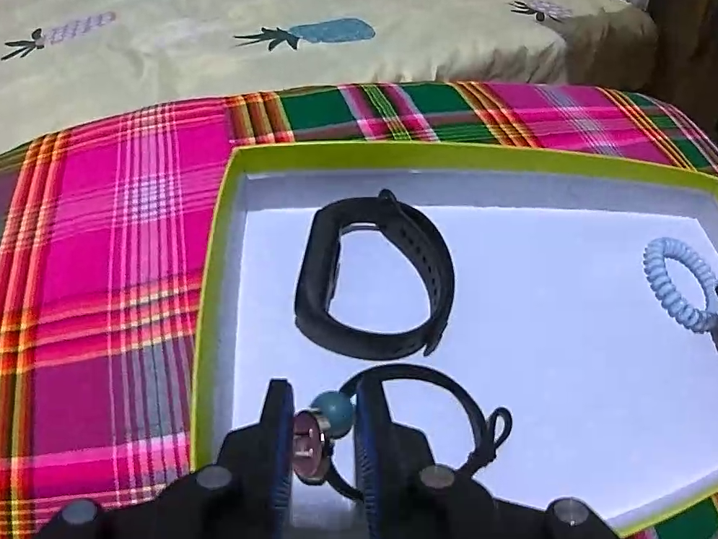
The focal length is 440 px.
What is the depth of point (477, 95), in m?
0.26
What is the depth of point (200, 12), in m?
0.55
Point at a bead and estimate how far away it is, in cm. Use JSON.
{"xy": [330, 405], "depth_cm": 12.5}
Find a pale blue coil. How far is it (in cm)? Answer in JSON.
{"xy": [662, 248], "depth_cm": 17.6}
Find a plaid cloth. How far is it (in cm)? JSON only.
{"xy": [41, 373], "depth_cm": 13.8}
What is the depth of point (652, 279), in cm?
16.7
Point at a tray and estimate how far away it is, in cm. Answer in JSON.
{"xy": [635, 418], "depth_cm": 13.1}
